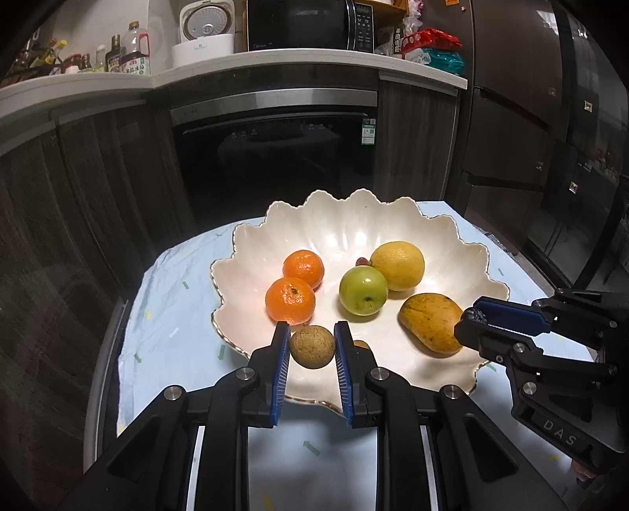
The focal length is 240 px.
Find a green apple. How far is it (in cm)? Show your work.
Pixel: (363, 290)
Edges: (363, 265), (363, 315)
Size in pixels = 315 − 265 = 50 px
Actual size ≈ 4.7 cm
Distance = focal length × actual size / size in pixels = 240 × 4.7 / 50 = 22.6 cm
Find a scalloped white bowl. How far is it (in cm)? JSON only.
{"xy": [344, 231], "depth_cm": 32.4}
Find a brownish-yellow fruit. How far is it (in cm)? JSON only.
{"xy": [429, 315], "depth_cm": 19.6}
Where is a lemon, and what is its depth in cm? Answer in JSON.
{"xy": [398, 261], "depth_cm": 23.2}
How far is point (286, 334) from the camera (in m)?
0.109
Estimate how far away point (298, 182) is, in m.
0.703
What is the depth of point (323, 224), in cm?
31.7
